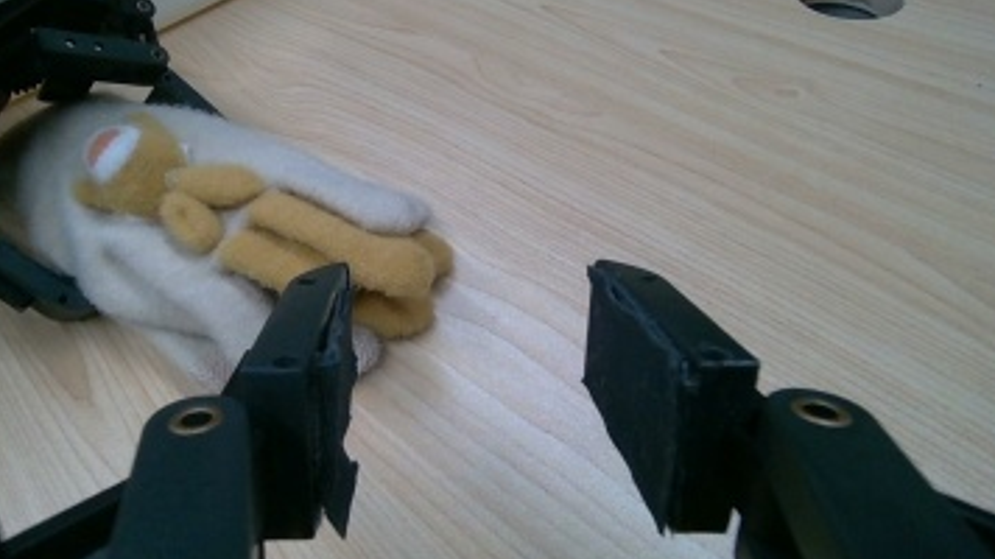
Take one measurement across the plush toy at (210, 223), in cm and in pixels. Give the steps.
Physical size ≈ 8.6 cm
Edge pixels: (159, 346), (250, 129)
Apparent size = √((250 - 159)² + (346 - 129)²) = 235 px
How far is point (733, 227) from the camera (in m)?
0.228
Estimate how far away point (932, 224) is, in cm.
21.9
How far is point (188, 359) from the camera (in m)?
0.212
